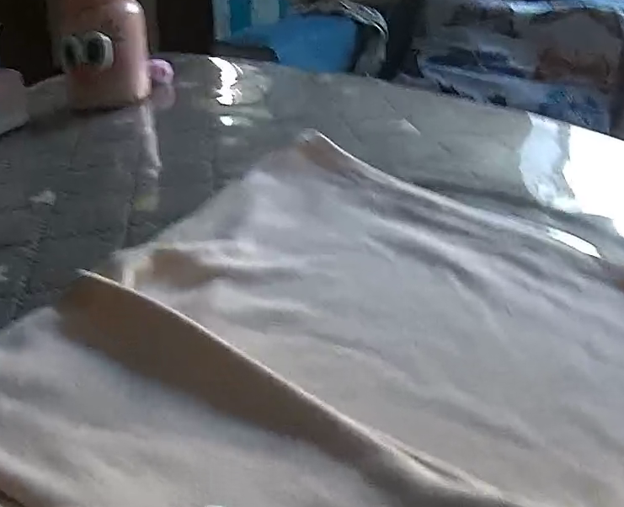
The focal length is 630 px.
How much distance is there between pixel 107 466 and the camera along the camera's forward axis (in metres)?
0.181

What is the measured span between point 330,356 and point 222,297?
0.062 m

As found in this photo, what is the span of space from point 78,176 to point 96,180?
18 mm

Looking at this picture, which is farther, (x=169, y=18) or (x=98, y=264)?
(x=169, y=18)

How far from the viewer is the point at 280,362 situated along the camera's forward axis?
0.811ft

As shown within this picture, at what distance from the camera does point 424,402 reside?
0.229 meters

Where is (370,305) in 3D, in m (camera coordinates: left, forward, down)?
(-0.027, 0.284, 0.023)

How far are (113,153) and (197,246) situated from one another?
188 mm

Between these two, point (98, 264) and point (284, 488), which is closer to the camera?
point (284, 488)

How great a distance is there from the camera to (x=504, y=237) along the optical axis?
1.125 feet

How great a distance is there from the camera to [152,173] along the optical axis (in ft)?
1.378

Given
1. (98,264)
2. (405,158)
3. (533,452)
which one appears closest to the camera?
(533,452)

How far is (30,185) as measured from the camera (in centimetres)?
41.5

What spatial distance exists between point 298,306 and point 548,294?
0.408ft

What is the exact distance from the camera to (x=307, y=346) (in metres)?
0.256

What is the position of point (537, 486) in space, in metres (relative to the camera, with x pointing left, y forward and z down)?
(-0.078, 0.193, 0.076)

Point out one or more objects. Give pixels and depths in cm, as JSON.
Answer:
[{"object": "pink bottle", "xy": [97, 34], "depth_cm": 51.9}]

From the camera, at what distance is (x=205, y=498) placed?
0.574 feet
